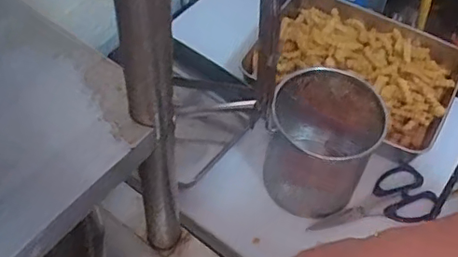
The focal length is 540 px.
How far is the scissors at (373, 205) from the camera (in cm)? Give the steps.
Edges: (311, 224), (438, 213)
True size parallel to the image plane ≈ 17.1 cm
Apparent size = √((438 − 311)² + (224 − 213)²) = 127 px
Distance from the camera = focal length × true size ÷ apparent size = 540 × 17.1 ÷ 127 = 72.7 cm
